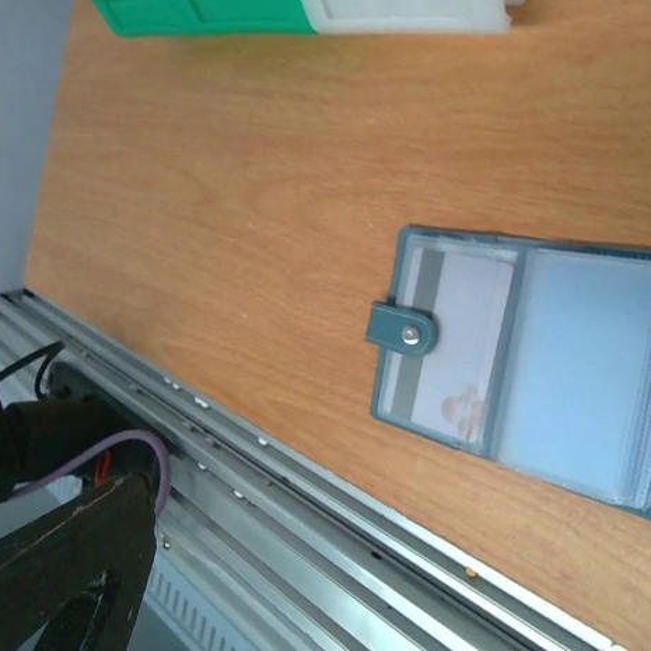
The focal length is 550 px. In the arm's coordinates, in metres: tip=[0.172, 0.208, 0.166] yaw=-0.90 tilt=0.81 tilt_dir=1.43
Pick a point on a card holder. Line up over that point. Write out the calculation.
Card holder: at (560, 363)
Spot straight below the gripper: (628, 431)
Error right in the image ~ -0.026 m
Error up in the image ~ 0.027 m
Image right, in the arm's axes = (cos(yaw), sin(yaw)) = (cos(-0.90), sin(-0.90)) = (0.622, -0.783)
Image up, in the arm's axes = (-sin(yaw), cos(yaw)) = (0.783, 0.622)
Move = error right * image right + error up * image up = -0.026 * (0.622, -0.783) + 0.027 * (0.783, 0.622) = (0.005, 0.037) m
New position = tip + move = (0.172, 0.208) + (0.005, 0.037) = (0.177, 0.245) m
Length of the move = sqrt(0.005**2 + 0.037**2) = 0.037 m
Lined up before moving (within 0.02 m)? 0.037 >= 0.02, so no
